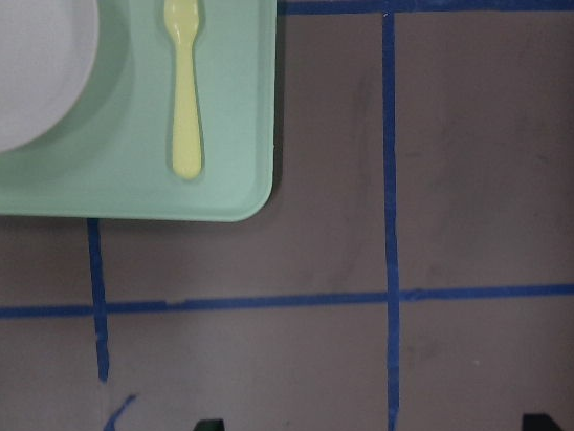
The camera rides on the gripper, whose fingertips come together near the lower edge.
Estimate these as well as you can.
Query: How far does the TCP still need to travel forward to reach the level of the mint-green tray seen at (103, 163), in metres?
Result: 0.227 metres forward.
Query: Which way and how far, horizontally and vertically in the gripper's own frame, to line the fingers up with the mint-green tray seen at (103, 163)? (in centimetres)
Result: Move the gripper 19.3 centimetres left and 10.4 centimetres up.
